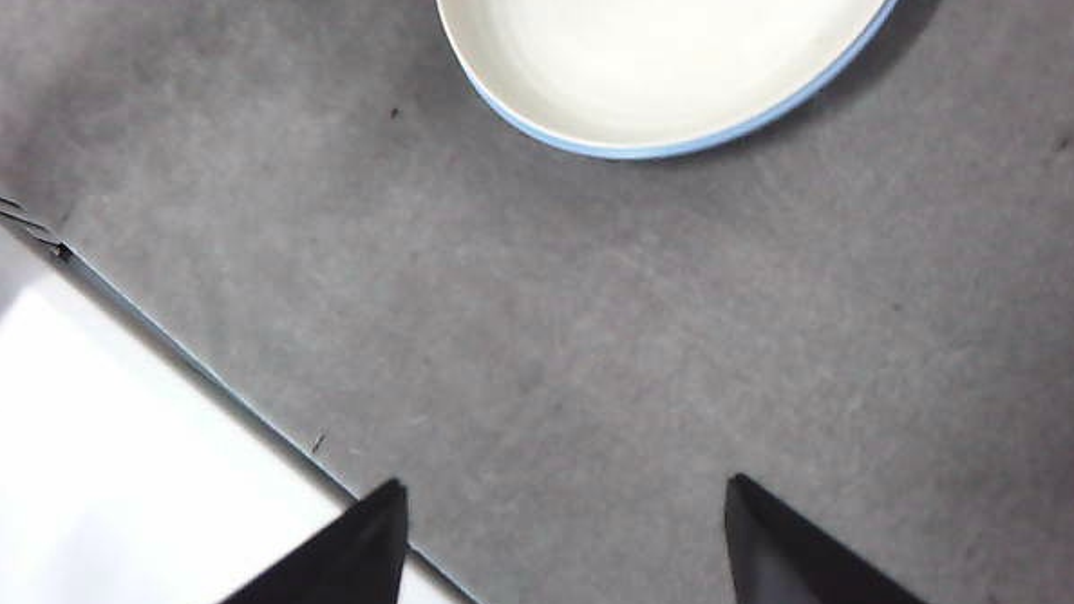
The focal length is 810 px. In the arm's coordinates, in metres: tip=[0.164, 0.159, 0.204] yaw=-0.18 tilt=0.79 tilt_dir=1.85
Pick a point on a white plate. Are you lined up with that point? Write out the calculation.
White plate: at (633, 17)
Going straight down, the gripper lands at: (778, 548)
Gap right in the image ≈ -0.042 m
Gap up in the image ≈ 0.218 m
Image right, in the arm's axes = (cos(yaw), sin(yaw)) = (cos(-0.18), sin(-0.18)) = (0.984, -0.179)
Image up, in the arm's axes = (-sin(yaw), cos(yaw)) = (0.179, 0.984)
Move = gap right × image right + gap up × image up = -0.042 × (0.984, -0.179) + 0.218 × (0.179, 0.984) = (-0.002, 0.222) m
Goal = tip + move = (0.164, 0.159) + (-0.002, 0.222) = (0.162, 0.381) m
Distance to move = √((-0.002)² + 0.222²) = 0.222 m
Lined up (within 0.02 m)? 0.222 ≥ 0.02, so no
